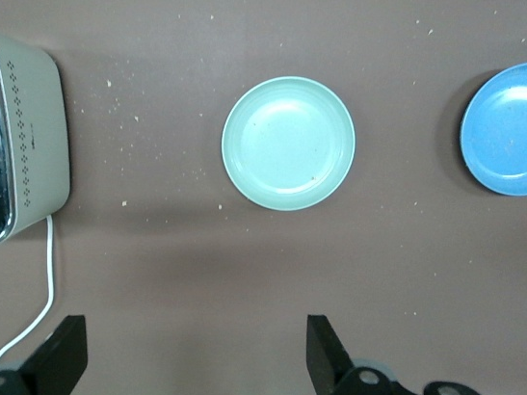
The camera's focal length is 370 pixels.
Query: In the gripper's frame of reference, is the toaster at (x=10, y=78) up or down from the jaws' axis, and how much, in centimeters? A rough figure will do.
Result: Up: 15 cm
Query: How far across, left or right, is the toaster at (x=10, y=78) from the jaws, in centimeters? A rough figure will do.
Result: Left: 22 cm
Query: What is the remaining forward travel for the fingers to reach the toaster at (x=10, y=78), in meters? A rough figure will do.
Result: 0.26 m
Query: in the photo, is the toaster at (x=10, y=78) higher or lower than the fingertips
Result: Higher
